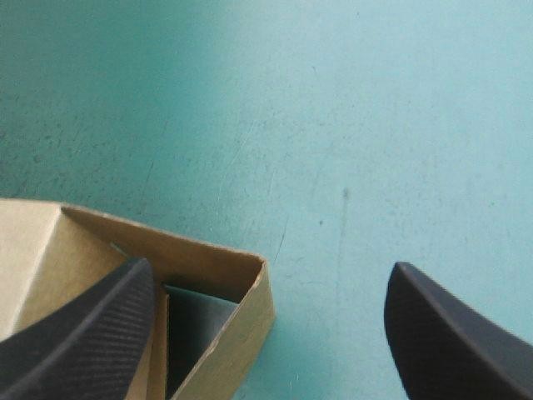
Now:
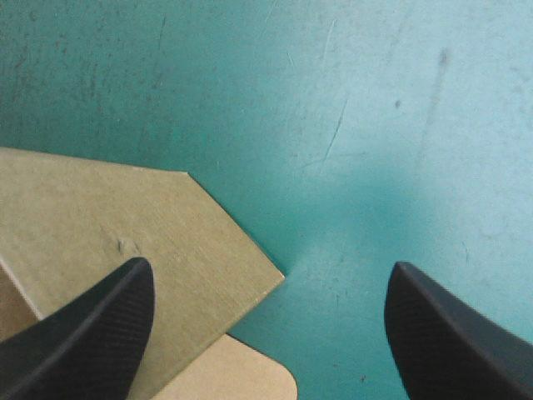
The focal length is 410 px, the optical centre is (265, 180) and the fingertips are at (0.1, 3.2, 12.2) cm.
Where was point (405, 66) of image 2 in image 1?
[323, 198]
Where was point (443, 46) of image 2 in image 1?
[344, 186]
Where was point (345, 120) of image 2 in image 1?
[287, 234]
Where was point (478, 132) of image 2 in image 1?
[373, 240]
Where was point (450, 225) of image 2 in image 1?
[365, 309]
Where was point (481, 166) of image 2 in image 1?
[379, 264]
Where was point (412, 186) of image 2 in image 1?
[337, 281]
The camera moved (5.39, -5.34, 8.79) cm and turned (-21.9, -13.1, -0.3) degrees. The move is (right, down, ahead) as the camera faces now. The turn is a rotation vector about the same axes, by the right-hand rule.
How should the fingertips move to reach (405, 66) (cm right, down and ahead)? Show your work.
Match in image 1: (323, 198)
Lens distortion: small
Without the rotation = (323, 198) rotated by (21.9, 13.1, 0.3) degrees = (432, 31)
Shift in y = 31 - 66 = -35 px
Pixels from centre = 31 - 180 = -149 px
Depth = (focal length × move down - pixels from centre × move ahead) / shift = (410 × (-5.34) - (-149) × 8.79) / (-35) = (-2189.4 - (-1309.71)) / (-35) = -879.69 / (-35) = 25.1 cm
Right of the camera = (x - centre x) × depth / focal length = (405 - 265) × 25.1 / 410 = 8.6 cm
Down from the camera = (y - centre y) × depth / focal length = (66 - 180) × 25.1 / 410 = -7.0 cm
Offset = (right, down, depth) - fingertips = (8.6, -7.0, 25.1) - (0.1, 3.2, 12.2) = (8.5, -10.2, 12.9) cm
Between the fingers? no
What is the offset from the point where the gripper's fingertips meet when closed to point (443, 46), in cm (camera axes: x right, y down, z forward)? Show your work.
Match in image 1: (344, 186)
Lens distortion: small
Without the rotation = (344, 186) rotated by (21.9, 13.1, 0.3) degrees = (459, 16)
Shift in y = 16 - 46 = -30 px
Pixels from centre = 16 - 180 = -164 px
Depth = (focal length × move down - pixels from centre × move ahead) / shift = (410 × (-5.34) - (-164) × 8.79) / (-30) = (-2189.4 - (-1441.56)) / (-30) = -747.84 / (-30) = 24.9 cm
Right of the camera ≈ 10.7 cm
Down from the camera ≈ -8.1 cm
Offset = (right, down, depth) - fingertips = (10.7, -8.1, 24.9) - (0.1, 3.2, 12.2) = (10.6, -11.3, 12.7) cm
Between the fingers? no
